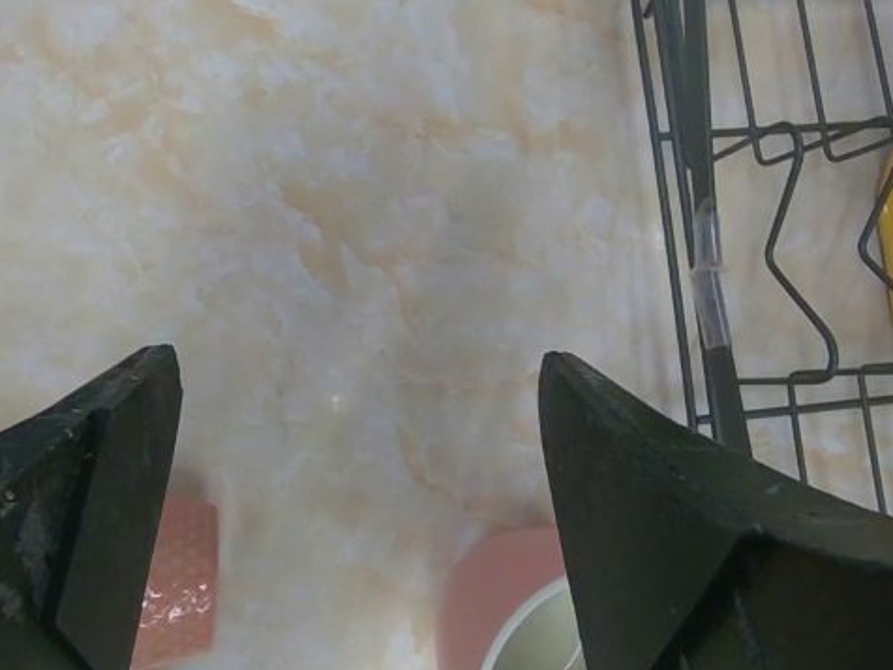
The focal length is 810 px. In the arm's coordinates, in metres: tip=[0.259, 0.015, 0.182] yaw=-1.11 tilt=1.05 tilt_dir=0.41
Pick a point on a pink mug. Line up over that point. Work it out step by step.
Pink mug: at (490, 616)
Going straight down, the gripper lands at: (308, 393)
Error right in the picture: about 0.047 m
Error up in the picture: about -0.062 m
Picture right, in the arm's axes = (cos(yaw), sin(yaw)) = (cos(-1.11), sin(-1.11)) = (0.445, -0.896)
Picture up, in the arm's axes = (-sin(yaw), cos(yaw)) = (0.896, 0.445)
Move = error right * picture right + error up * picture up = 0.047 * (0.445, -0.896) + (-0.062) * (0.896, 0.445) = (-0.035, -0.070) m
New position = tip + move = (0.259, 0.015) + (-0.035, -0.070) = (0.224, -0.055) m
Distance to move = sqrt((-0.035)^2 + (-0.070)^2) = 0.078 m
Already lined up (within 0.02 m)? 0.078 >= 0.02, so no
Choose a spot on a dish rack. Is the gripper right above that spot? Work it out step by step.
Dish rack: at (689, 6)
Going straight down, the gripper lands at: (308, 393)
Error right in the picture: about 0.109 m
Error up in the picture: about 0.117 m
Picture right, in the arm's axes = (cos(yaw), sin(yaw)) = (cos(-1.11), sin(-1.11)) = (0.445, -0.896)
Picture up, in the arm's axes = (-sin(yaw), cos(yaw)) = (0.896, 0.445)
Move = error right * picture right + error up * picture up = 0.109 * (0.445, -0.896) + 0.117 * (0.896, 0.445) = (0.153, -0.046) m
New position = tip + move = (0.259, 0.015) + (0.153, -0.046) = (0.412, -0.031) m
Distance to move = sqrt(0.153^2 + (-0.046)^2) = 0.160 m
Lined up (within 0.02 m)? 0.160 >= 0.02, so no
